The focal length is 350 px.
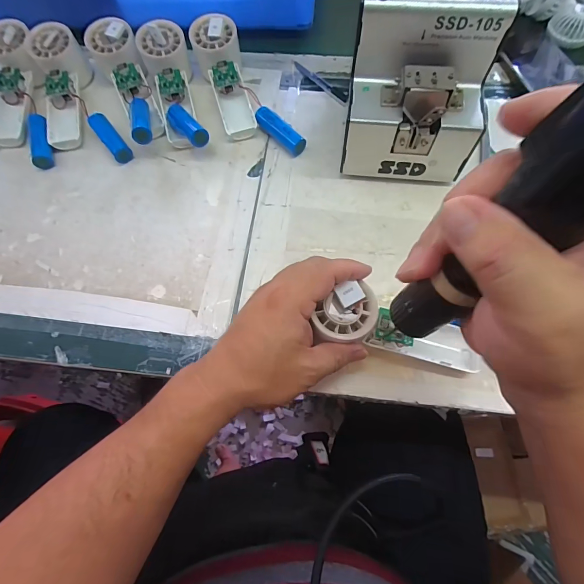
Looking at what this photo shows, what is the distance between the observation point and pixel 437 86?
0.997 feet

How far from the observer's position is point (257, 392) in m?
0.248

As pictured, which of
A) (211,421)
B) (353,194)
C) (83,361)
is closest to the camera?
(211,421)

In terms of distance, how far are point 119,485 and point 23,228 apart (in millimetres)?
316

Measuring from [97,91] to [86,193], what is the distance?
6.66 inches

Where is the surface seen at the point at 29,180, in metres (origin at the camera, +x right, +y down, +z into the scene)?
(-0.308, -0.131, 0.406)

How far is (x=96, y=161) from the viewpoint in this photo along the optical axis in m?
0.417

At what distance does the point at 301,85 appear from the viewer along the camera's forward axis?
45.3 cm

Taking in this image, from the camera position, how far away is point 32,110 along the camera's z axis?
42.9 centimetres

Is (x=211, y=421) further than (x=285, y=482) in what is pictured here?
No

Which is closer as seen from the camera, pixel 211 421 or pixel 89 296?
pixel 211 421

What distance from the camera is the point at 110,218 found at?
39.0 centimetres

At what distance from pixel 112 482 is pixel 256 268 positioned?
21.5 centimetres

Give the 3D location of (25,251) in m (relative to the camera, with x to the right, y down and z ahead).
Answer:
(-0.290, -0.044, 0.375)

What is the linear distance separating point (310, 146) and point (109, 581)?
0.431m

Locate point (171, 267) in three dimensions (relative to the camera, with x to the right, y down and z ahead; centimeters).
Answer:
(-12.6, -2.5, 36.2)

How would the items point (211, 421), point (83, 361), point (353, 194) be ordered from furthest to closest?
point (353, 194)
point (83, 361)
point (211, 421)

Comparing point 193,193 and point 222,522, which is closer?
point 222,522

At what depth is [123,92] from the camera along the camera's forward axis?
43.0 centimetres

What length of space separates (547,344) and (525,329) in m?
0.010

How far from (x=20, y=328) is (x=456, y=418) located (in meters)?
0.517

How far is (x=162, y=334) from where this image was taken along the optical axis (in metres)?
0.338

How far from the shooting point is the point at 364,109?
1.086ft
